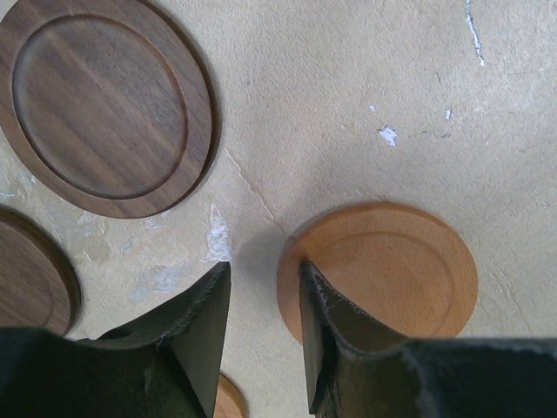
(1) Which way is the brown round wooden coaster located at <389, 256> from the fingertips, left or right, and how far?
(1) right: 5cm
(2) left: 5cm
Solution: 1
